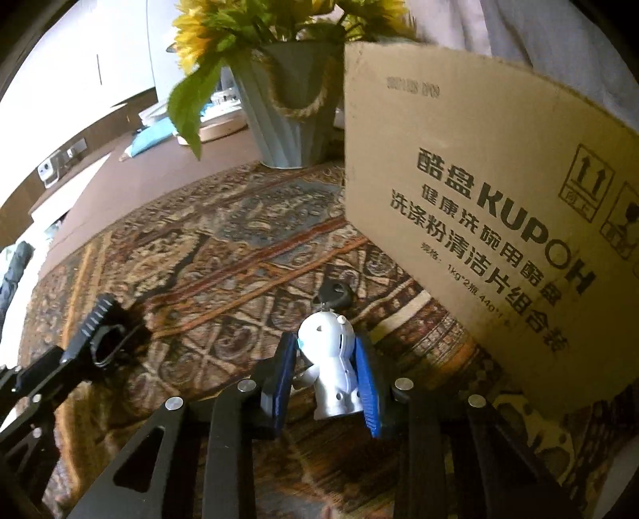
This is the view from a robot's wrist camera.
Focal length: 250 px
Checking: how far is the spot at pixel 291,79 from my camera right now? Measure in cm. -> 18.5 centimetres
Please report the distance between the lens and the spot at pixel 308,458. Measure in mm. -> 95 millimetres
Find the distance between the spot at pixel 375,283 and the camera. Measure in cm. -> 16.5 centimetres
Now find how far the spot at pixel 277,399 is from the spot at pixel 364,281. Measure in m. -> 0.111 metres
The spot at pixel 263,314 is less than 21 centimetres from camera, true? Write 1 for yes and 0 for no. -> 1
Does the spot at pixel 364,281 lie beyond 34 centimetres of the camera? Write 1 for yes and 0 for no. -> 0
